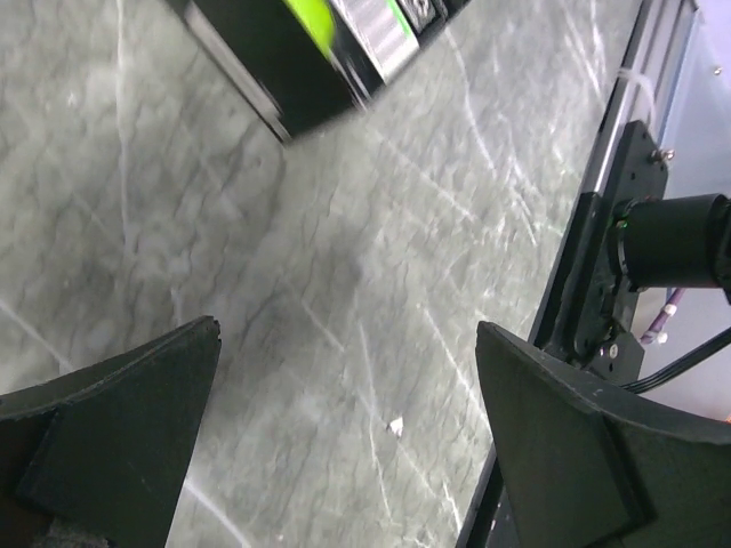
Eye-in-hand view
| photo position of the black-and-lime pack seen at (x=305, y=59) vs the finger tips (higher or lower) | higher |
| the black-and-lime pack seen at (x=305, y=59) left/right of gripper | left |
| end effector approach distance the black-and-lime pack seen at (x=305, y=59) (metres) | 0.056 |
